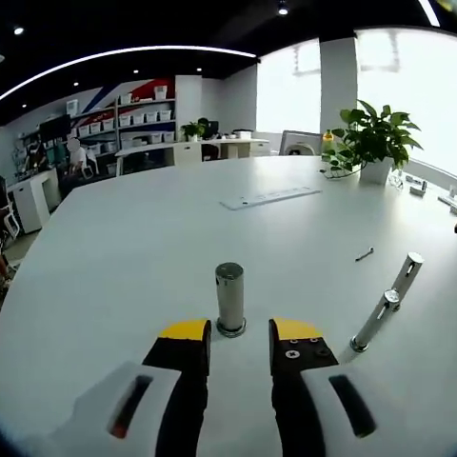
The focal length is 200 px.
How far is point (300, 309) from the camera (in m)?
0.18
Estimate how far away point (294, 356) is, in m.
0.07
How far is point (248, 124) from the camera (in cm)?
420.2
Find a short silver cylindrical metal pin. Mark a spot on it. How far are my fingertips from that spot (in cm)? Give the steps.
Where the fingertips would meet: pixel (241, 326), depth ≈ 11.6 cm
Short silver cylindrical metal pin: pixel (230, 324), depth ≈ 15.1 cm
Ahead = object depth - fingertip depth = 15.1 - 11.6 = 3.5 cm
Right of the fingertips ≈ -0.7 cm
Down from the fingertips ≈ 1.6 cm
Distance = √(ahead² + right² + down²) = √(3.5² + (-0.7)² + 1.6²) = 3.9 cm
